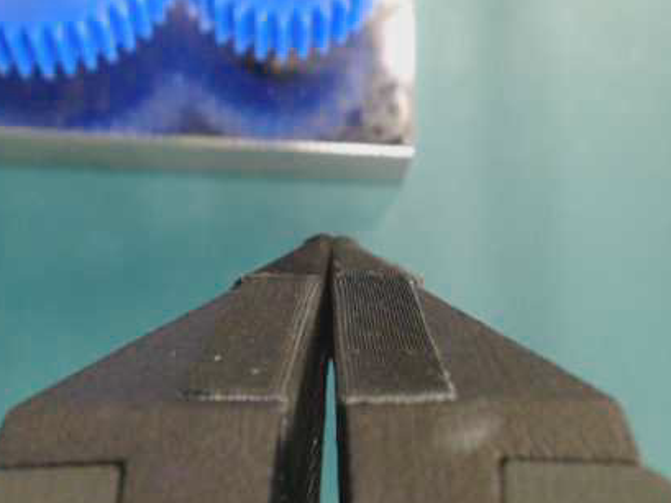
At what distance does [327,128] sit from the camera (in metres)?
0.312

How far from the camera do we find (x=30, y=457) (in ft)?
0.330

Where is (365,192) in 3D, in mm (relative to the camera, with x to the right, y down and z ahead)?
(9, -19, 327)

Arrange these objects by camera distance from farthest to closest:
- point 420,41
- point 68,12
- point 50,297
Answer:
point 420,41, point 50,297, point 68,12

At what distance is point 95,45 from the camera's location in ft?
0.935

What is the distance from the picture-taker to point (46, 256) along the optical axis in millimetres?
314

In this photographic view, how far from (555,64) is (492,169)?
46mm

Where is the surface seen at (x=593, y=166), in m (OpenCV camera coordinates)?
(0.083, -0.028, 0.336)

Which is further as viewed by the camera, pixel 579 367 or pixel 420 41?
pixel 420 41

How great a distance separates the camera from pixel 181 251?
1.041ft

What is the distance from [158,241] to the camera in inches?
12.51

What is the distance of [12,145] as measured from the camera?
31.1 centimetres

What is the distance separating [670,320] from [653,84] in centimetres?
8.2

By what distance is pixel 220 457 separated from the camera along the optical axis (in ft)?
0.346

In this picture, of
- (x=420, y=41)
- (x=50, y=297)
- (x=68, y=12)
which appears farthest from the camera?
(x=420, y=41)

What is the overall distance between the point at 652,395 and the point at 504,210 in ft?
0.235

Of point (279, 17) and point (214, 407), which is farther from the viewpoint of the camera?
point (279, 17)

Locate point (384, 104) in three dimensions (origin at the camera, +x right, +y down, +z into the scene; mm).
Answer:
(15, -45, 316)

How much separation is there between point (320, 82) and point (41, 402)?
0.218 m

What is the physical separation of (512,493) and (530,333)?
0.234 meters

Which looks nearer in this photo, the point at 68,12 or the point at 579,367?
the point at 68,12

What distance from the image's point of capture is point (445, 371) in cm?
10.5

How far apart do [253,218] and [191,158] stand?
1.05 inches
